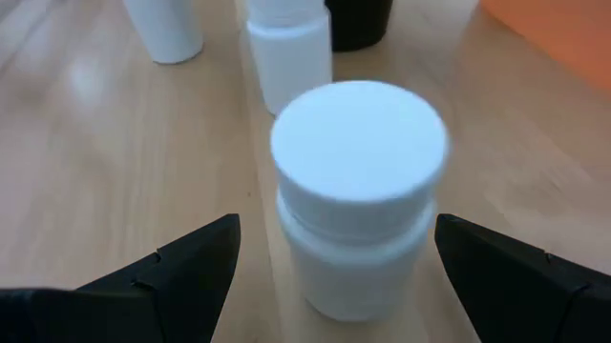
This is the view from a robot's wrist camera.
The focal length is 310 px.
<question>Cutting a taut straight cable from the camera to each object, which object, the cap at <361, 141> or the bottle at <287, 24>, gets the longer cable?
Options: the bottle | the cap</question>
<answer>the bottle</answer>
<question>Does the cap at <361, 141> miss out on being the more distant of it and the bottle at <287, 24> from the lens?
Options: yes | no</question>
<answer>yes</answer>
